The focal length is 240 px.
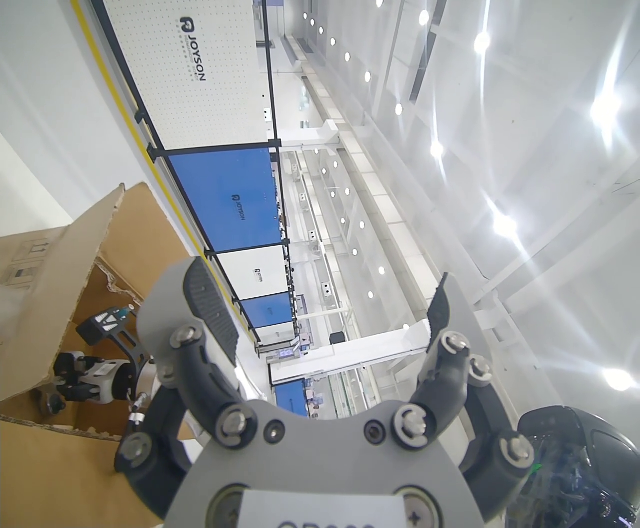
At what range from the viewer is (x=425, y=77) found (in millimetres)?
5419

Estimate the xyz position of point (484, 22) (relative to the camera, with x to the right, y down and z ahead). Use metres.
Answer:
(2.800, -4.309, 3.797)

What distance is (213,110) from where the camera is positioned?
1.943m

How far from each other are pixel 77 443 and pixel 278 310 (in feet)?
15.641

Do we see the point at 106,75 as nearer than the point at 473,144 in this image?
Yes

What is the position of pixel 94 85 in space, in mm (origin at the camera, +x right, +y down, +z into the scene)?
(-1519, -1164, 1411)

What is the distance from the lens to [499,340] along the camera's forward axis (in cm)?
515.4

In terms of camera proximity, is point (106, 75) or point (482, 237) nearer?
point (106, 75)

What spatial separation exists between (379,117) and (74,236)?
8.536 m

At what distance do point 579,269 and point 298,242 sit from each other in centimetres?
717.4

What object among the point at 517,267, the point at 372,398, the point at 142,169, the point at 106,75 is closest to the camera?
the point at 106,75

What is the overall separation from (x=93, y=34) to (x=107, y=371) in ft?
7.626

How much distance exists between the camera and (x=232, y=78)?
1.800m

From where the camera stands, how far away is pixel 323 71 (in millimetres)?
9168

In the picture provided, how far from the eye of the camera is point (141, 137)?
75.78 inches

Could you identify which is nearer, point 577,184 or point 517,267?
point 577,184

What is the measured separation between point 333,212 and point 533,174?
6.338 m

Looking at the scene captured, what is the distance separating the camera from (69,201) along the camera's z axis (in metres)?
1.189

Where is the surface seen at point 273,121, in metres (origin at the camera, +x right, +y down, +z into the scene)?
(-0.493, -1.307, 2.150)

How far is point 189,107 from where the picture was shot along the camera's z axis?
1887 mm

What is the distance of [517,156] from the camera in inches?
158.29

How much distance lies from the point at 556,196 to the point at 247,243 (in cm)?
485.0

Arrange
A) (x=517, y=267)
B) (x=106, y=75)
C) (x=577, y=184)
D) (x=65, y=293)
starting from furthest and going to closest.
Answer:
1. (x=517, y=267)
2. (x=577, y=184)
3. (x=106, y=75)
4. (x=65, y=293)
